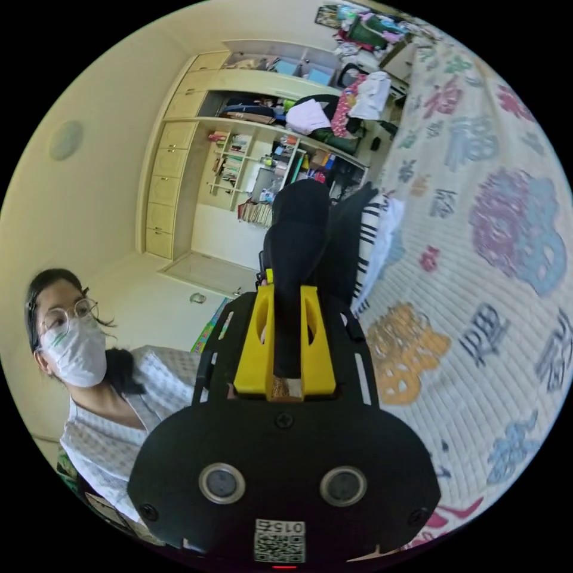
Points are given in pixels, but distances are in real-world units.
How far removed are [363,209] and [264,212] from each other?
1850mm

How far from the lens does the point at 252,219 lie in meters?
2.043

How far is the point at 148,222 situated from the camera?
6.678 ft

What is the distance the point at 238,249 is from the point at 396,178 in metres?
2.658

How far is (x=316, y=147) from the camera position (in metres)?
1.539

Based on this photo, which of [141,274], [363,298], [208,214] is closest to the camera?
[363,298]

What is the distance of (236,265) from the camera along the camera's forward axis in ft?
9.505

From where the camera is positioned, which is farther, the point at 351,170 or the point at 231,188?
the point at 231,188

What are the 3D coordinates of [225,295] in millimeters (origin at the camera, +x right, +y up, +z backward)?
(-827, -65, -2162)

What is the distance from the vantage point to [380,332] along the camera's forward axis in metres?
0.334

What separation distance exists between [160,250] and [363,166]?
3.186 metres

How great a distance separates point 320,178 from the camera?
1923 mm

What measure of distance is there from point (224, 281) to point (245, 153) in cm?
191.3

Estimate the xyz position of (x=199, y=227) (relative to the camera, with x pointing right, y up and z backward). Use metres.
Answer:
(-1.549, 1.098, -2.590)

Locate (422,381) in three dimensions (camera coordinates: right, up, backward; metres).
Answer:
(0.215, -0.144, -0.194)

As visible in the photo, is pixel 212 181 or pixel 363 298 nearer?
pixel 363 298

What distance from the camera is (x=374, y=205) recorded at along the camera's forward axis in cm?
37.1

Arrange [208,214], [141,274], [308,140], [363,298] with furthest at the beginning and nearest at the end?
[208,214] > [141,274] > [308,140] > [363,298]

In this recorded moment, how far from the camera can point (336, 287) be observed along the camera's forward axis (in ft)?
1.571

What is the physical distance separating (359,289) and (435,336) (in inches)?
10.02

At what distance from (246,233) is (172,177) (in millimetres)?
1447

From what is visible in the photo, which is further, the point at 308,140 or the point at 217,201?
the point at 217,201

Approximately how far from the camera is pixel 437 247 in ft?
0.771
